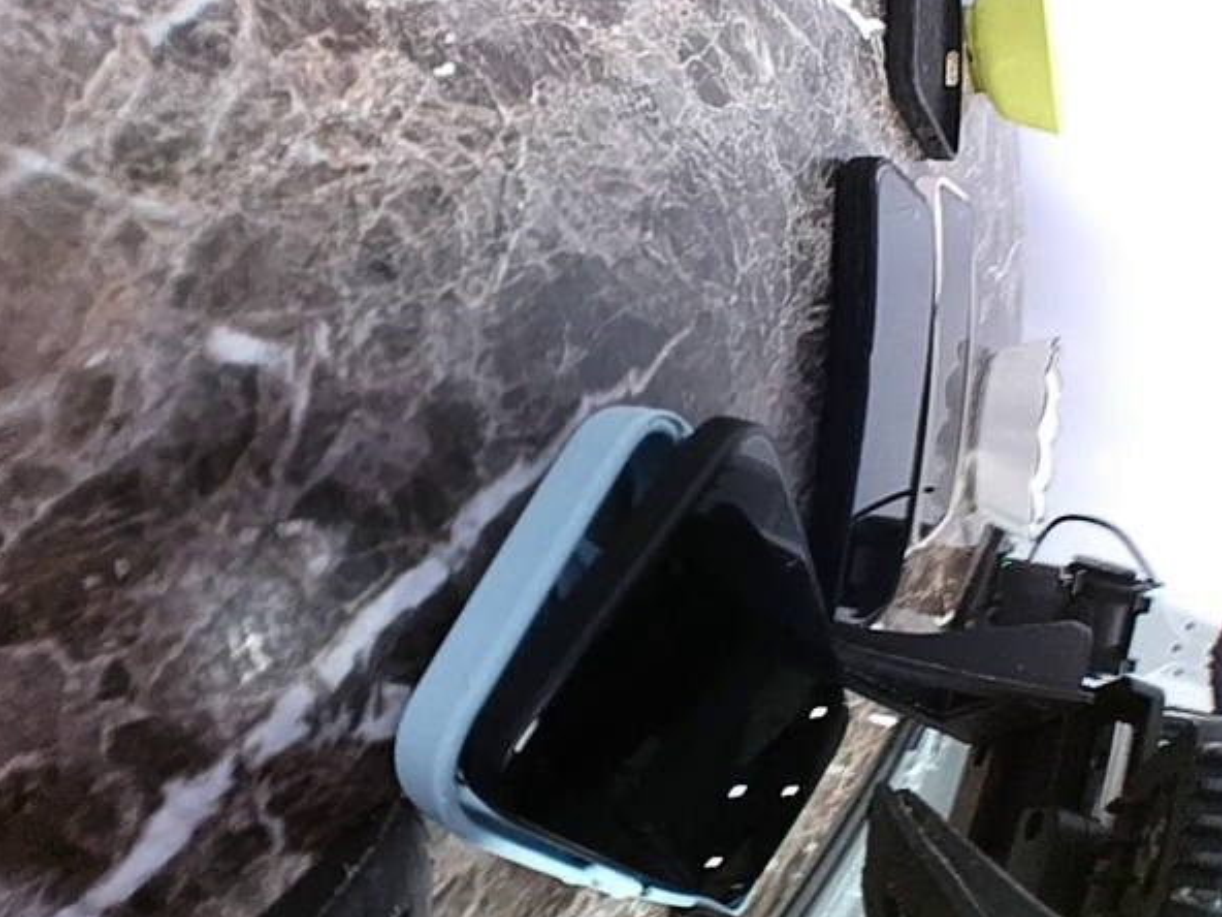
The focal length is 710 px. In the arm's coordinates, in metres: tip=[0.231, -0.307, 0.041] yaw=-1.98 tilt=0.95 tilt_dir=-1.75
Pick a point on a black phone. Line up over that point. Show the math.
Black phone: at (659, 728)
Where the gripper would land: (571, 799)
Error right in the image ≈ 0.022 m
Error up in the image ≈ 0.001 m
Image right, in the arm's axes = (cos(yaw), sin(yaw)) = (cos(-1.98), sin(-1.98)) = (-0.398, -0.917)
Image up, in the arm's axes = (-sin(yaw), cos(yaw)) = (0.917, -0.398)
Move = error right × image right + error up × image up = 0.022 × (-0.398, -0.917) + 0.001 × (0.917, -0.398) = (-0.008, -0.021) m
Target = tip + move = (0.231, -0.307) + (-0.008, -0.021) = (0.223, -0.328) m
Length of the move = √((-0.008)² + (-0.021)²) = 0.022 m
Already lined up (within 0.02 m)? 0.022 ≥ 0.02, so no
